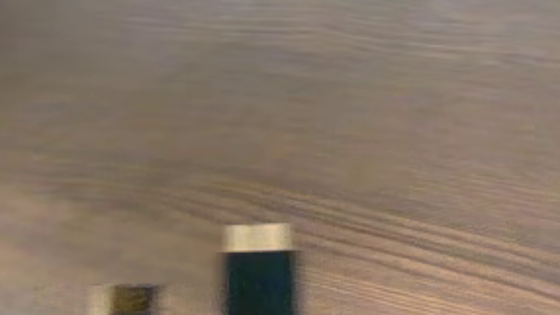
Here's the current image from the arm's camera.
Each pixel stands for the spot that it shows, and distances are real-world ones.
- So how far is pixel column 404, row 243 from pixel column 394, row 102? No need to be exact. Answer in a sentence.
- The distance of pixel column 404, row 243 from pixel column 394, row 102 is about 4 inches.
- Of pixel column 173, row 261 and pixel column 132, row 38, which is a longer way from the camera? Answer in a sentence.
- Between pixel column 173, row 261 and pixel column 132, row 38, the greater distance from the camera belongs to pixel column 132, row 38.
- how far away is pixel column 173, row 261 from pixel column 200, row 272
No need to be exact. Answer in a sentence.
- Going straight from pixel column 200, row 272 to pixel column 173, row 261 covers 1 inch.
- Find the distance between pixel column 404, row 243 and the camera. No need to be exact. Answer in a sentence.
- Pixel column 404, row 243 lies at roughly 16 inches from the camera.
- Pixel column 445, row 241 vs pixel column 394, row 102: is the first one farther from the camera?
- no
